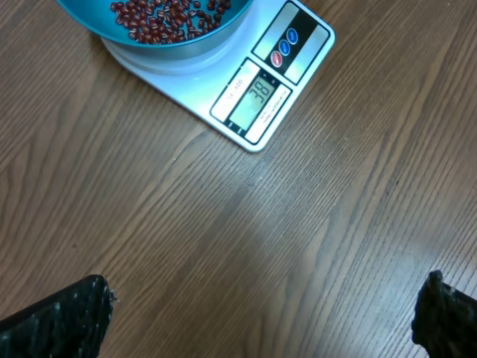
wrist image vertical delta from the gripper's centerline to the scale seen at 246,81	Up: 0.021 metres
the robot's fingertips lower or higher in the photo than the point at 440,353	Higher
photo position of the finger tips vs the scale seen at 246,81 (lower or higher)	Lower
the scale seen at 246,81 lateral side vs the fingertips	Left
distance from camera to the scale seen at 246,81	0.312 metres
